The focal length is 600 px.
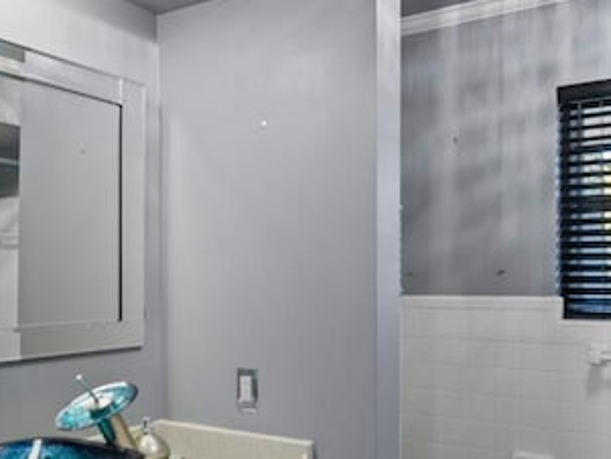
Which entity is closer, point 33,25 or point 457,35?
point 33,25

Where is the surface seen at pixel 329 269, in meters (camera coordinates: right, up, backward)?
(0.07, -0.11, -1.61)

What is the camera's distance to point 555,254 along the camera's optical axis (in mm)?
2251

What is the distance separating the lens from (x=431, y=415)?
2.50 meters

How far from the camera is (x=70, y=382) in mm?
1710

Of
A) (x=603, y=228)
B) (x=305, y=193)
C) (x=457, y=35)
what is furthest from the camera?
(x=457, y=35)

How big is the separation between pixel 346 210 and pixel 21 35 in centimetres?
93

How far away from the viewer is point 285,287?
66.3 inches

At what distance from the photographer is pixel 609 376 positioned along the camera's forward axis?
6.79 feet

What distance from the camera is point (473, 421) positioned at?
2.38 metres

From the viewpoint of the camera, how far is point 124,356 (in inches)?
72.7

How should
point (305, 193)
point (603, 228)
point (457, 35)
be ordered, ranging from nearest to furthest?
point (305, 193) < point (603, 228) < point (457, 35)

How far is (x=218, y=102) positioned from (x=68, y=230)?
549 mm

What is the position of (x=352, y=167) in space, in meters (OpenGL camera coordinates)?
(0.13, 0.16, -1.59)

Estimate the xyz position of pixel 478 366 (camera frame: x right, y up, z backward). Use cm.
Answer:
(72, -57, -239)

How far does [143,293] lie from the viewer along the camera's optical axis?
6.22 feet

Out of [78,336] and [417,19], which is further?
[417,19]

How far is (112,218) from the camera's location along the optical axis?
6.08 ft

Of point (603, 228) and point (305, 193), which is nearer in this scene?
point (305, 193)

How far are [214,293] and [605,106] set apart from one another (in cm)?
162

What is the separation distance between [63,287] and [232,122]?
0.64 meters

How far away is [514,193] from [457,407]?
3.03 ft

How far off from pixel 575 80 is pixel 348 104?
3.83 ft
